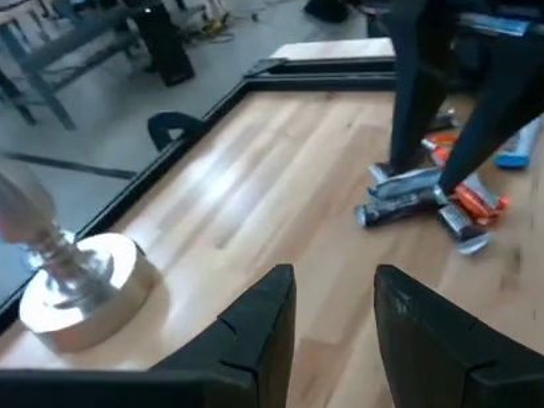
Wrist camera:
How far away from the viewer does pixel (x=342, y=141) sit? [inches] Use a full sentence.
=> The estimated depth of pixel (x=342, y=141) from the camera is 21.9 in.
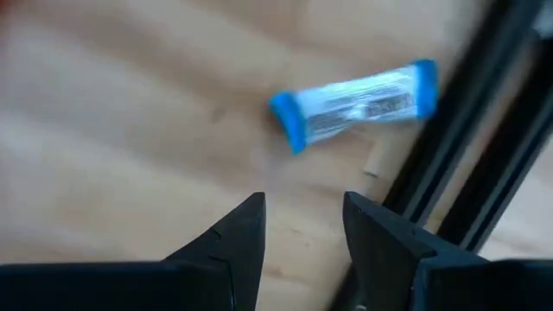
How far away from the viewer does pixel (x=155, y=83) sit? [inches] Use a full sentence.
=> The estimated depth of pixel (x=155, y=83) from the camera is 5.6 in.
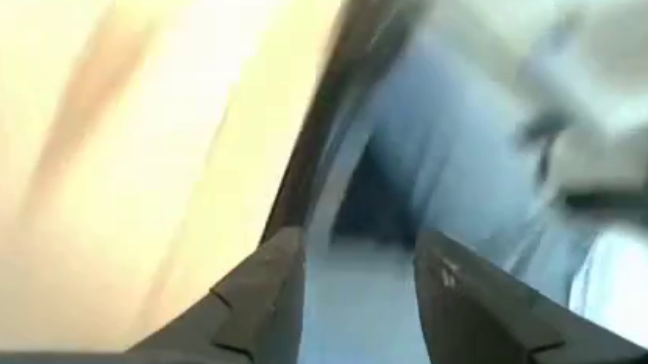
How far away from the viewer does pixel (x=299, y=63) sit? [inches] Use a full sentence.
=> The estimated depth of pixel (x=299, y=63) from the camera is 12.9 in.
